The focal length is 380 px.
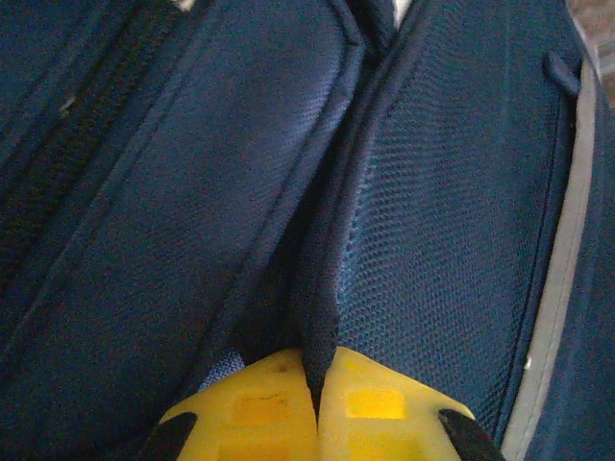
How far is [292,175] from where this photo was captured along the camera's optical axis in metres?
0.098

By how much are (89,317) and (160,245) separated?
0.021 meters

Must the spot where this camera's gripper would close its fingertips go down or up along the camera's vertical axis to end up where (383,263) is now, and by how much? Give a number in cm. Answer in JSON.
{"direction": "up", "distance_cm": 2.6}

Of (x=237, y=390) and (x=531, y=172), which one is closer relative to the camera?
(x=237, y=390)

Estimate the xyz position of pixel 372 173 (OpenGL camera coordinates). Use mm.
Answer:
(16, 15, -95)

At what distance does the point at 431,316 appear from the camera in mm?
113

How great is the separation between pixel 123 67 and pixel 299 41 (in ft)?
0.145

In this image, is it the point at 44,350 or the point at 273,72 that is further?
the point at 273,72

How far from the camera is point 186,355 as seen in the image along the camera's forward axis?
86mm

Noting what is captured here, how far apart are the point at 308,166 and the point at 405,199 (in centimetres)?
2.9

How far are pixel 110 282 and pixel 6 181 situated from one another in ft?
0.091

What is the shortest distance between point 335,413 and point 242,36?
88 mm

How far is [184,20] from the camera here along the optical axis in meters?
0.089

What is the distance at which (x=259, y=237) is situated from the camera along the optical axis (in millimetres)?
93

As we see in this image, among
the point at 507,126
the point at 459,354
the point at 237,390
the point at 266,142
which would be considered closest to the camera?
the point at 237,390

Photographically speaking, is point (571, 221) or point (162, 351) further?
point (571, 221)

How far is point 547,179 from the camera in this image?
161 mm

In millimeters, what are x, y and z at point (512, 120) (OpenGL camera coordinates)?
(82, 45, -151)

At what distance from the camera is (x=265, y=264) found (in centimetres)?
9.4

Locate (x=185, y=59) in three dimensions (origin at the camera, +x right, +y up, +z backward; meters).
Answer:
(-0.029, 0.041, -0.088)

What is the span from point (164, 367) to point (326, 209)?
5.3 centimetres

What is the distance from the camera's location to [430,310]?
112 mm

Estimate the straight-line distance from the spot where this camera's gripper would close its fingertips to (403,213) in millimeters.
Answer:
47

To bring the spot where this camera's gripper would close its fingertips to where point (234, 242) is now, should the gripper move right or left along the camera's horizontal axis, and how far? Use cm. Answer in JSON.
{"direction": "left", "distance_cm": 2.0}

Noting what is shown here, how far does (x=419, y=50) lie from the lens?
0.111 metres

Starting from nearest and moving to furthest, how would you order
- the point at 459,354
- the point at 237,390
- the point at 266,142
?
1. the point at 237,390
2. the point at 266,142
3. the point at 459,354

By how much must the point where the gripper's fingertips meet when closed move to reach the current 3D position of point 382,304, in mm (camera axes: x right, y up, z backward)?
(17, 15, -4)
